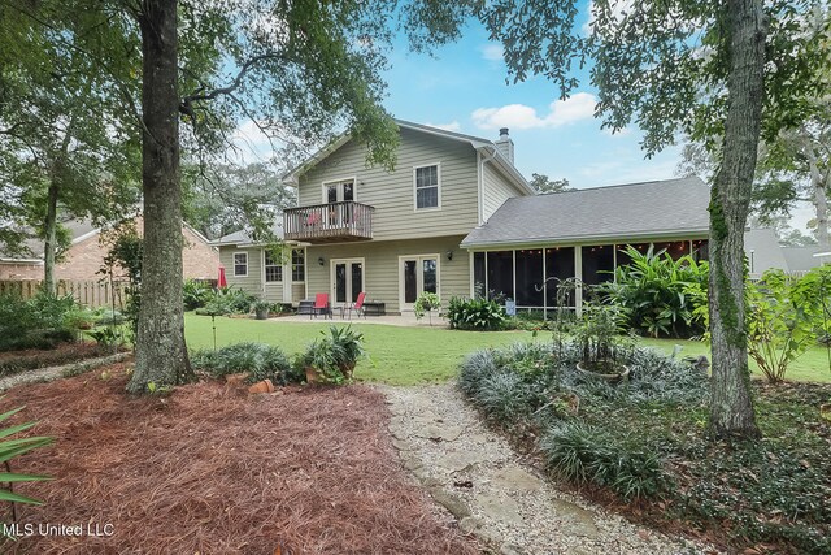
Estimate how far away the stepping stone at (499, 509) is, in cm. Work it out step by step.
Endpoints: (480, 494), (519, 522)
Real size: about 30.2 cm
Size in pixels = sqrt((519 - 480)^2 + (522 - 494)^2) = 48 px
Focal length: about 370 px
Distance from the camera = focal length * real size / size in pixels = 370 * 30.2 / 48 = 232.8 cm
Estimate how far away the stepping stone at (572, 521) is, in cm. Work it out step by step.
Endpoints: (552, 499), (596, 537)
Real size: about 35.2 cm
Size in pixels = sqrt((596 - 552)^2 + (537 - 499)^2) = 58 px
Distance from the camera = focal length * real size / size in pixels = 370 * 35.2 / 58 = 224.6 cm
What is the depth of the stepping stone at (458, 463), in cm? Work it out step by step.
Endpoints: (439, 464), (483, 454)
Real size: about 35.4 cm
Size in pixels = sqrt((483 - 439)^2 + (464 - 454)^2) = 45 px
Distance from the camera = focal length * real size / size in pixels = 370 * 35.4 / 45 = 291.1 cm
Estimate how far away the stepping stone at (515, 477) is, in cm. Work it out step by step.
Endpoints: (494, 479), (542, 482)
Real size: about 34.8 cm
Size in pixels = sqrt((542 - 494)^2 + (482 - 479)^2) = 48 px
Distance from the camera = focal length * real size / size in pixels = 370 * 34.8 / 48 = 268.2 cm
